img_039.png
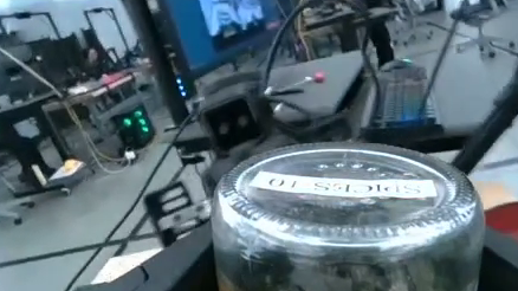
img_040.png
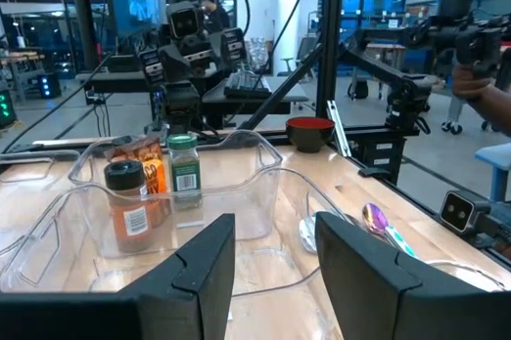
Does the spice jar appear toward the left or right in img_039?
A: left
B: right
B
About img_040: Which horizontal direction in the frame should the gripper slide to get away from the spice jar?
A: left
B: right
B
